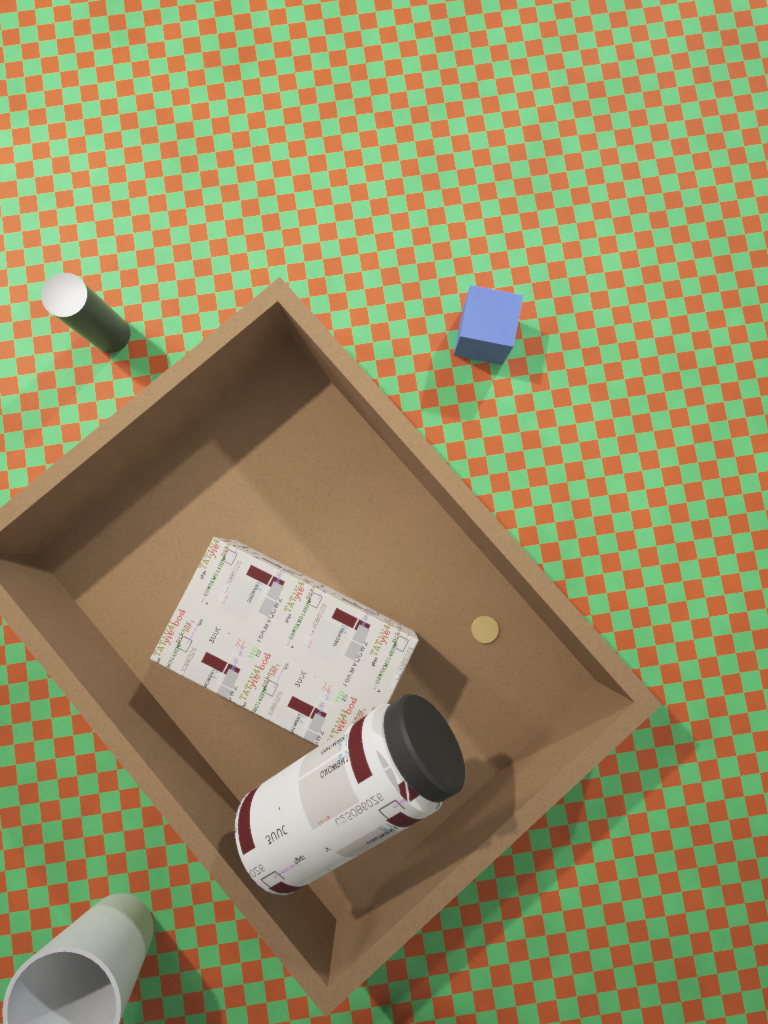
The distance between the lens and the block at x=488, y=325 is 45.2 centimetres.
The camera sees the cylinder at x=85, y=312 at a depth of 42.7 centimetres.
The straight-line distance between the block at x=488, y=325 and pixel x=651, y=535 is 21.7 centimetres.
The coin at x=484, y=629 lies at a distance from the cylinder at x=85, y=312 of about 38.6 centimetres.
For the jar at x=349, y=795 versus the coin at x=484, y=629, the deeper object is the coin.
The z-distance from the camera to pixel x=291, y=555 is 47.5 centimetres.
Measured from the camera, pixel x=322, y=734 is 40.1 centimetres away.
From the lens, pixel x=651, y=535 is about 48.0 centimetres away.
